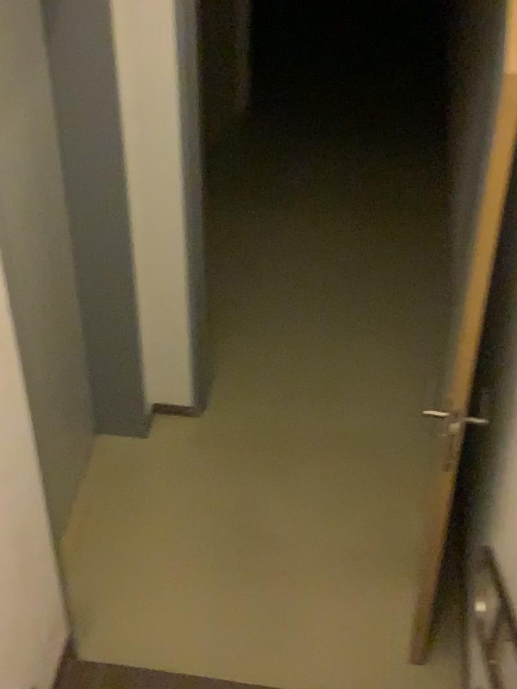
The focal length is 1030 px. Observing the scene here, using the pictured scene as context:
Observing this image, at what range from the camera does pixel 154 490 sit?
3.78 metres

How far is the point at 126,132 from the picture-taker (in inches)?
124

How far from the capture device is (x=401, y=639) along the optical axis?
3.31 metres

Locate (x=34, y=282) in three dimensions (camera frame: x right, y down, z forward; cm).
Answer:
(-66, -18, 302)

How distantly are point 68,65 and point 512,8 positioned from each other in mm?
1353

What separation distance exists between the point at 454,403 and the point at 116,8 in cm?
148

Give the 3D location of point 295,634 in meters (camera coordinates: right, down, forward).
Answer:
(0.11, 0.91, 3.34)

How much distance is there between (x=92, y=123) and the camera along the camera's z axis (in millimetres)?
3100

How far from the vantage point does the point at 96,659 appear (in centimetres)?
322

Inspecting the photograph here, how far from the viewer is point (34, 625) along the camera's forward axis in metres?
2.77

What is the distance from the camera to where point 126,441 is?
3.92 meters

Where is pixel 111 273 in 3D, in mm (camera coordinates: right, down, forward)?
(-497, -242, 3470)

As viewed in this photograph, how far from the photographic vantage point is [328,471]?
3851mm

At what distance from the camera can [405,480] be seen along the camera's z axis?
3.81 m
